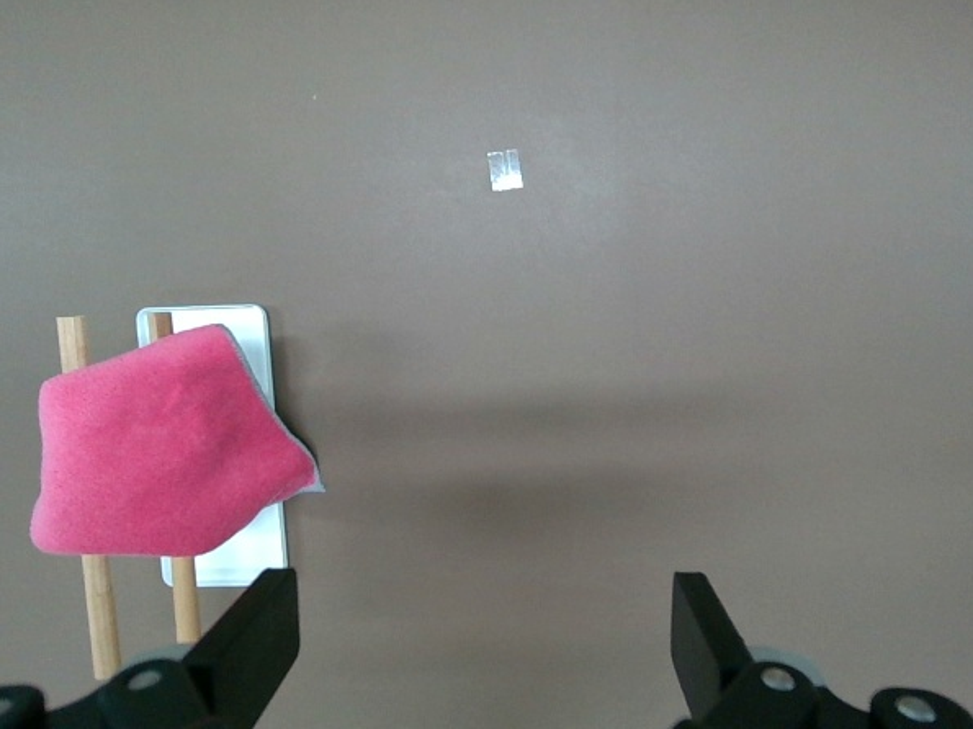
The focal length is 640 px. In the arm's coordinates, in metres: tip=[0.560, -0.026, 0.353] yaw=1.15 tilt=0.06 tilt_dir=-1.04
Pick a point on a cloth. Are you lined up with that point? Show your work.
Cloth: at (156, 443)
Where the gripper would land: (531, 358)
Offset right in the image ~ -0.245 m
Offset up in the image ~ -0.034 m
Image right, in the arm's axes = (cos(yaw), sin(yaw)) = (cos(1.15), sin(1.15)) = (0.408, 0.913)
Image up, in the arm's axes = (-sin(yaw), cos(yaw)) = (-0.913, 0.408)
Move = offset right * image right + offset up * image up = -0.245 * (0.408, 0.913) + (-0.034) * (-0.913, 0.408) = (-0.069, -0.238) m
New position = tip + move = (0.560, -0.026) + (-0.069, -0.238) = (0.491, -0.264) m
Distance to move = sqrt((-0.069)**2 + (-0.238)**2) = 0.248 m
Lined up (within 0.02 m)? 0.248 >= 0.02, so no
